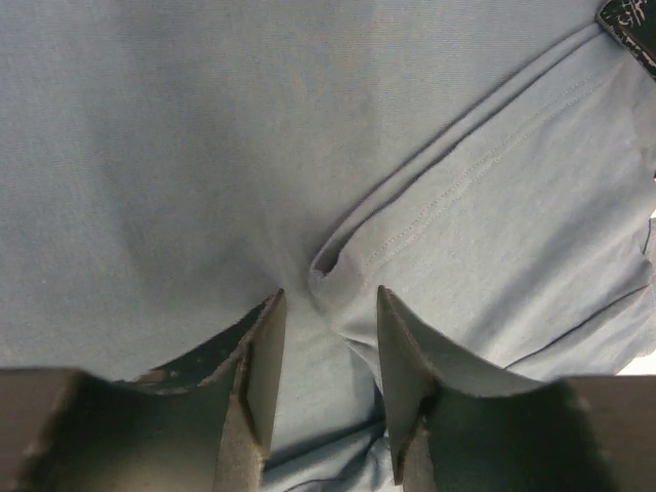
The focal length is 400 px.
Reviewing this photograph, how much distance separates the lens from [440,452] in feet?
0.202

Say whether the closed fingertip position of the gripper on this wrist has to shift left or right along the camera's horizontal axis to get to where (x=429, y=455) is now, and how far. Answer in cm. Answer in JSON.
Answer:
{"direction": "right", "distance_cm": 1.7}

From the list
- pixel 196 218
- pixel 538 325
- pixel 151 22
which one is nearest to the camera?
pixel 151 22

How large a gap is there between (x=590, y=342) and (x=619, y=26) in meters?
0.207

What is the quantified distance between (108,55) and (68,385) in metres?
0.099

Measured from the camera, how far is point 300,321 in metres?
0.159

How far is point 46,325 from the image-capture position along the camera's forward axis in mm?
117

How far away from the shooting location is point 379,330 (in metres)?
0.134

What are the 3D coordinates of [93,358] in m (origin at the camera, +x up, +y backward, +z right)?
(-0.035, -0.126, -0.076)

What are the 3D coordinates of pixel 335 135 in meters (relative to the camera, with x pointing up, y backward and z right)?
(0.039, -0.141, 0.001)

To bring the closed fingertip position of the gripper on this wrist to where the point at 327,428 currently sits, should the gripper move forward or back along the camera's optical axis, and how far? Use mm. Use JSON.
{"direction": "forward", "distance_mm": 37}

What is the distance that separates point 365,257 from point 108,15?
0.113 meters

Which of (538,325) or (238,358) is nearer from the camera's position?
(238,358)

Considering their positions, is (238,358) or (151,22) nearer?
(238,358)

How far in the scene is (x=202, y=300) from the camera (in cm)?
13.7

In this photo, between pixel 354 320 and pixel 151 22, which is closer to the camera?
pixel 151 22

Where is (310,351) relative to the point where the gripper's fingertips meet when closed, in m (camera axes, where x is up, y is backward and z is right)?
(-0.024, -0.017, -0.008)

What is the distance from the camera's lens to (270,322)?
11.1cm

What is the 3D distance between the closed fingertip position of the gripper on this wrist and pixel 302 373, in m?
0.041

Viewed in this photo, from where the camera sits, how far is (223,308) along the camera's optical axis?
0.142 meters

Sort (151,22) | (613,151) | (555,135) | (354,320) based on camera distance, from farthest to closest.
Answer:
(613,151)
(555,135)
(354,320)
(151,22)

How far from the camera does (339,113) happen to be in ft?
0.456

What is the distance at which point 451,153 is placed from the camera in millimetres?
165

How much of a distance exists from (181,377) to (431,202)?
0.414 feet

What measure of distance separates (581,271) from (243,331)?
23.0 centimetres

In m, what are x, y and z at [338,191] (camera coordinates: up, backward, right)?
(0.021, -0.149, 0.002)

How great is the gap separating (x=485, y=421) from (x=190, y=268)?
10.7 centimetres
